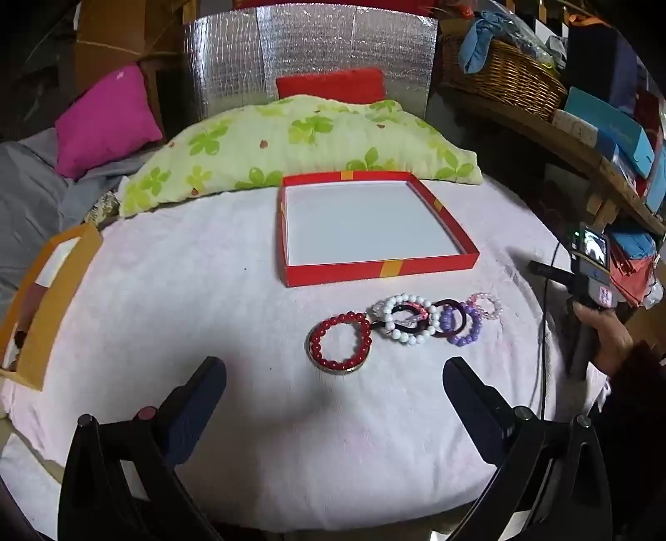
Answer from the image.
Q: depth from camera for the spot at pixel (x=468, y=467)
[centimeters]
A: Approx. 17.2 centimeters.
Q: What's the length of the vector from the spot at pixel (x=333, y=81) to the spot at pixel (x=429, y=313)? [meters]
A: Approx. 0.944 meters.
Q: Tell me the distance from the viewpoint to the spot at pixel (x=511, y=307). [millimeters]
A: Approx. 291 millimeters.
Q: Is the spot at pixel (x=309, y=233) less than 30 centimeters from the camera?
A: No.
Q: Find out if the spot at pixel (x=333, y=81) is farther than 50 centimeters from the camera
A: Yes.
